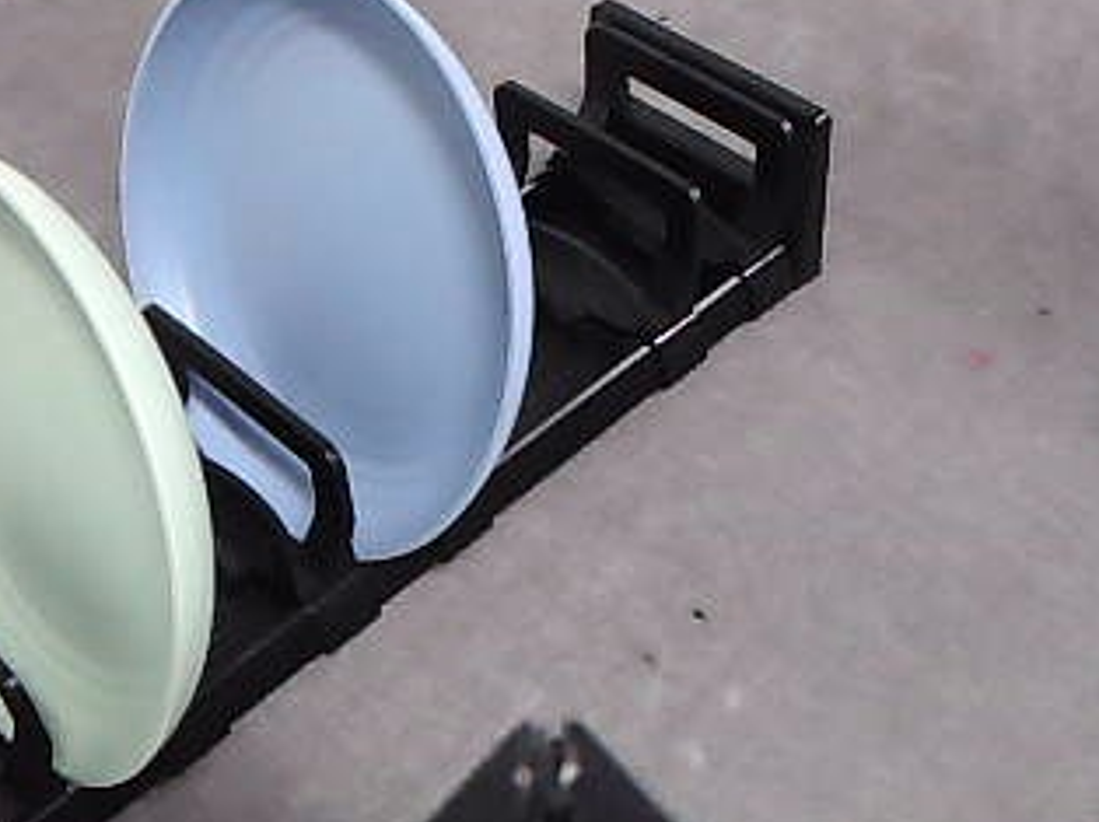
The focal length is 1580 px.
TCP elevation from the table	32.1 centimetres
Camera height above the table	43.9 centimetres
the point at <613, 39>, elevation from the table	7.0 centimetres
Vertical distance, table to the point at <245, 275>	6.6 centimetres
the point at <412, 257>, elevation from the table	10.2 centimetres
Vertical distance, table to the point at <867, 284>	0.0 centimetres
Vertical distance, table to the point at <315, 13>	15.8 centimetres
